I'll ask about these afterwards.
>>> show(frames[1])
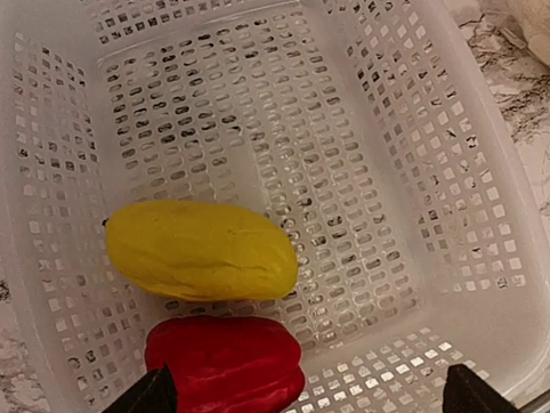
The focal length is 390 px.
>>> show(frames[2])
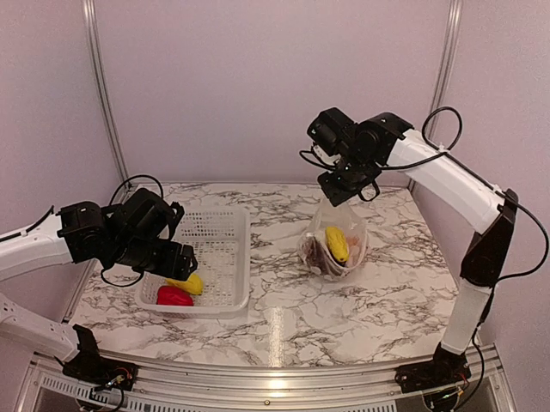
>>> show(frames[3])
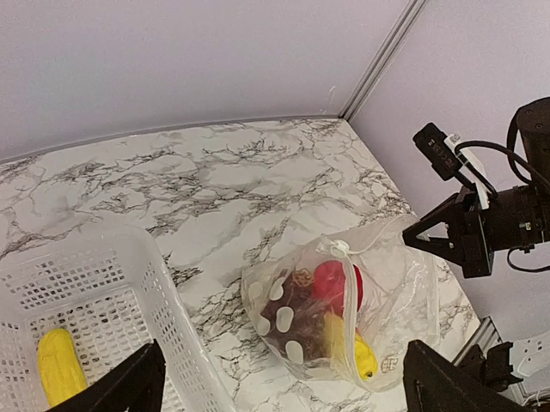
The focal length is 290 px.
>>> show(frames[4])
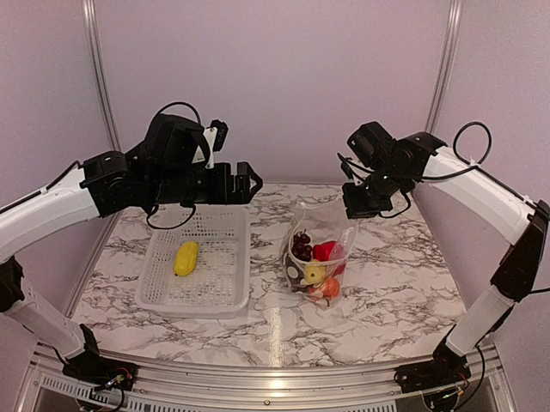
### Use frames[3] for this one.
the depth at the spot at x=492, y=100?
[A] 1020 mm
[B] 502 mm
[B] 502 mm

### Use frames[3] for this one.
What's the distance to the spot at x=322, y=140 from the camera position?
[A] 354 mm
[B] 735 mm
[B] 735 mm

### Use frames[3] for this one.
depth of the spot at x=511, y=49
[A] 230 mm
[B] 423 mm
[B] 423 mm

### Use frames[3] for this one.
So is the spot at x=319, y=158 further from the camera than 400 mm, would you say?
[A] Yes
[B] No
[A] Yes

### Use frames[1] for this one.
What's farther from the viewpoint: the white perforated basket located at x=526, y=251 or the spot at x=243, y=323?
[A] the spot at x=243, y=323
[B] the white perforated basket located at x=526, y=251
[A] the spot at x=243, y=323

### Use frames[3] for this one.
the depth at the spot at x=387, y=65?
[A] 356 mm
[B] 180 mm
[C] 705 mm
[C] 705 mm

